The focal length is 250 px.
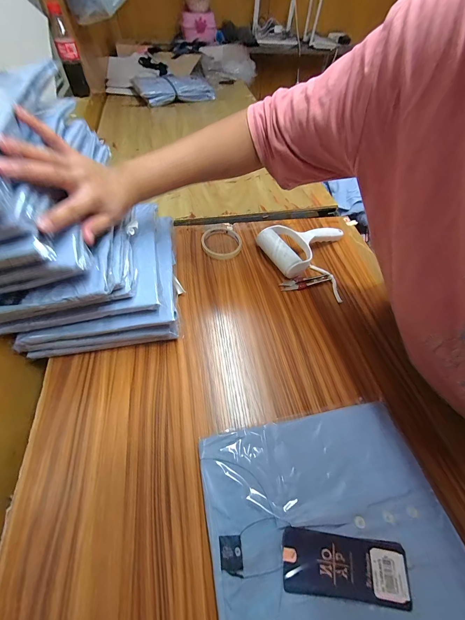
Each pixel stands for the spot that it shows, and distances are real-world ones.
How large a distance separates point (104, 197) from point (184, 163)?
12.4cm

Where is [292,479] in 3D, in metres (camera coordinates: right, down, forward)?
(0.067, 0.190, 0.284)

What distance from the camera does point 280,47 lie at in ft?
4.84

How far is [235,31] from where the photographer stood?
1480mm

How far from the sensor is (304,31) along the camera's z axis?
1498 mm

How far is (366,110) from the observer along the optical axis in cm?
23.9

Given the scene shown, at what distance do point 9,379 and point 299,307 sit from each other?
0.44 m

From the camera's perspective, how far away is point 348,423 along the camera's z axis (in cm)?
32.4

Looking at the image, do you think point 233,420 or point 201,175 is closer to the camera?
point 233,420

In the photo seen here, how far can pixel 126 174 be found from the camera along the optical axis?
1.053 feet

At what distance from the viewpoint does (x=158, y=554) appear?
10.22 inches

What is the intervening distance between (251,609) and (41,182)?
43.3 cm

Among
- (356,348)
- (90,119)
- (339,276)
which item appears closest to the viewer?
(356,348)

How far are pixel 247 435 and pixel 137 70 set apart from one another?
1.59 metres

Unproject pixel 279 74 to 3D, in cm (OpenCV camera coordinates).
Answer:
(28.5, -142.9, 152.8)

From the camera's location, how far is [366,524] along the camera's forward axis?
0.26 m

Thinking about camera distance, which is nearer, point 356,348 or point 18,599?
point 18,599

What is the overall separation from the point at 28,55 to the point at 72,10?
0.25 metres

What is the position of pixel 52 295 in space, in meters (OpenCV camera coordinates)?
(-0.198, -0.016, 0.279)

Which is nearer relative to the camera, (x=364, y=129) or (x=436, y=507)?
(x=364, y=129)

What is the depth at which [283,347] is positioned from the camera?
403 millimetres

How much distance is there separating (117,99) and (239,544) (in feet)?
4.68

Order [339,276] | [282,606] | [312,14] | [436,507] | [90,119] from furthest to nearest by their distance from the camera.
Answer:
1. [312,14]
2. [90,119]
3. [339,276]
4. [436,507]
5. [282,606]
